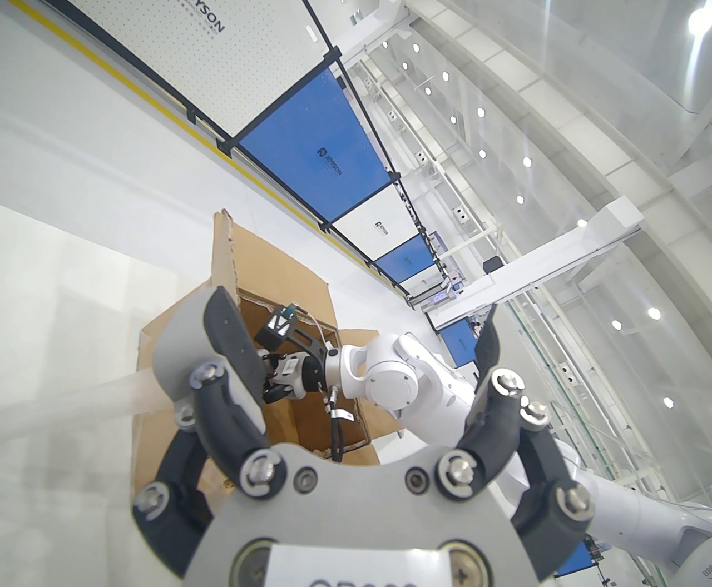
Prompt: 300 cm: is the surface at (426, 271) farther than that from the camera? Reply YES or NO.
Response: YES

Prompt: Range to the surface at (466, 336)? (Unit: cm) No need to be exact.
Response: Looks like 593 cm.

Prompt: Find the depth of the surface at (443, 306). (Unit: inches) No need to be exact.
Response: It's 228 in away.

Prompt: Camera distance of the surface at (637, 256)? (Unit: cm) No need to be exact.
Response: 484 cm, roughly.

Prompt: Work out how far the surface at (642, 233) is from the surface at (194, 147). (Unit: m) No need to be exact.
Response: My estimate is 7.00 m.

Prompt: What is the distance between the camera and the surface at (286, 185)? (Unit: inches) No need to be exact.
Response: I'd say 103 in.

